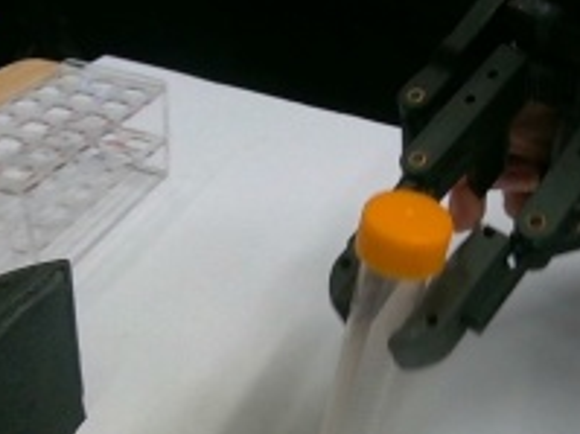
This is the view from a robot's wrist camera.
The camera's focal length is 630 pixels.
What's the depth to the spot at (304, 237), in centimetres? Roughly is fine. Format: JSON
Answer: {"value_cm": 42}
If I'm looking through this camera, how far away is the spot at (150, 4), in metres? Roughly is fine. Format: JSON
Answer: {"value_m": 1.20}
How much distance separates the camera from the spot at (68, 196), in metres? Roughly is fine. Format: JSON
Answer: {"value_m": 0.38}
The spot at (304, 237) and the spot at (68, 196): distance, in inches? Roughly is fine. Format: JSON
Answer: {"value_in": 6}
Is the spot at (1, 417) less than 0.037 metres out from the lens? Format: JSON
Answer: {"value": false}
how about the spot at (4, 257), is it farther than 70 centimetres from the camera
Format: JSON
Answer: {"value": false}
